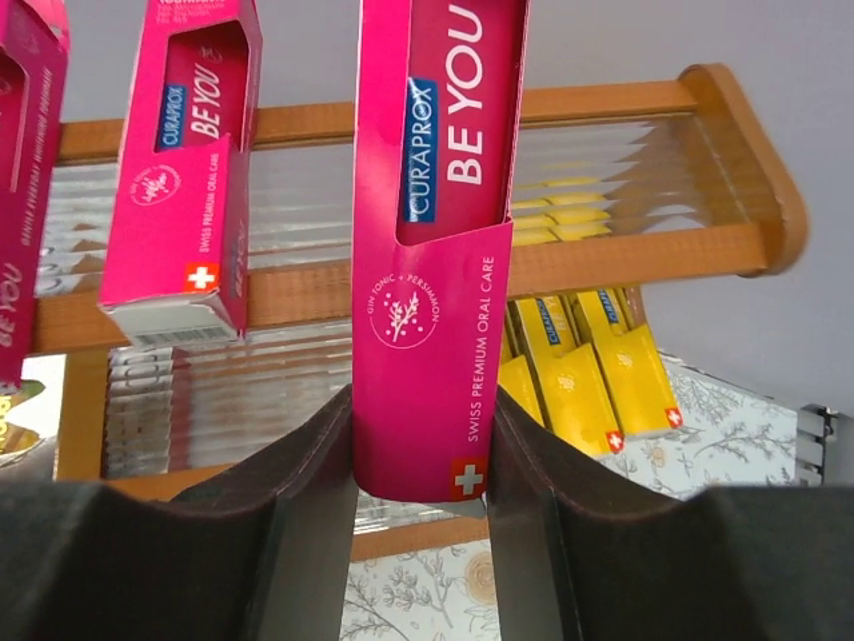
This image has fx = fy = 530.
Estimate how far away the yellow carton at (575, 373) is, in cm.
30.3
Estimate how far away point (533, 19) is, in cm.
27.0
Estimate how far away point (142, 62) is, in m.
0.188
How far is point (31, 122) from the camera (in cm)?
19.9
